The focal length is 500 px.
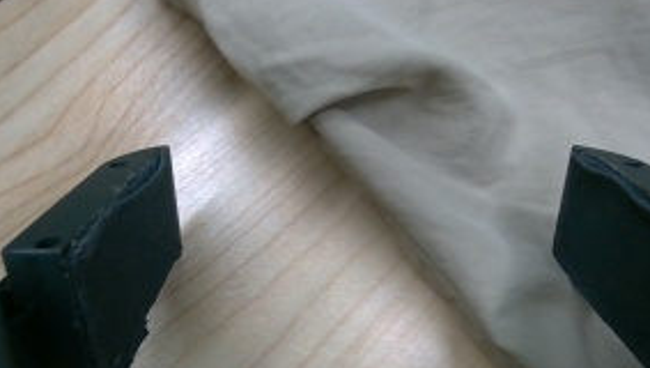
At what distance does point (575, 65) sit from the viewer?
12.1 cm

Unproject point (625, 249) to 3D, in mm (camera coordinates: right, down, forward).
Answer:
(46, 10, 75)

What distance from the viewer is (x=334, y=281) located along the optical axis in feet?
0.335

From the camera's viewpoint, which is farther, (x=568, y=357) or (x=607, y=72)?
(x=607, y=72)

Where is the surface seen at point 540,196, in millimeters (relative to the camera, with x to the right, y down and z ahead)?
(44, 3, 101)

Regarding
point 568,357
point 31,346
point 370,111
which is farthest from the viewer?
point 370,111

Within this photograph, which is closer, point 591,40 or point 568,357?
point 568,357

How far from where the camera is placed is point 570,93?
117mm

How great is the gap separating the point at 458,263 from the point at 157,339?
59 millimetres

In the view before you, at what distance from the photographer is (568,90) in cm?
11.7

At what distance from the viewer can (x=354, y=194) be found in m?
0.108

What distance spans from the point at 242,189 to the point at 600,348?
76 millimetres

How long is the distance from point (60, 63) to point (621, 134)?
13.1 cm

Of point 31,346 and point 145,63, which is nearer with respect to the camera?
point 31,346

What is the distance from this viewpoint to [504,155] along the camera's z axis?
0.106 m

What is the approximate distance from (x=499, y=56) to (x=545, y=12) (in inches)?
0.79

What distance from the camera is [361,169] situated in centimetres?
10.4

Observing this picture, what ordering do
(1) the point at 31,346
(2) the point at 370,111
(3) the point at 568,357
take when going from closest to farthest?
1. (1) the point at 31,346
2. (3) the point at 568,357
3. (2) the point at 370,111

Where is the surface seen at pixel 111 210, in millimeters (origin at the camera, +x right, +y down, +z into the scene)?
(-31, 4, 72)

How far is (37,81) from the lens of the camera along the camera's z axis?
117mm

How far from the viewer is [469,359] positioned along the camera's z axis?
9.6 centimetres

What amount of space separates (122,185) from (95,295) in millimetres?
19

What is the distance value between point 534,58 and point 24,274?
0.115 m
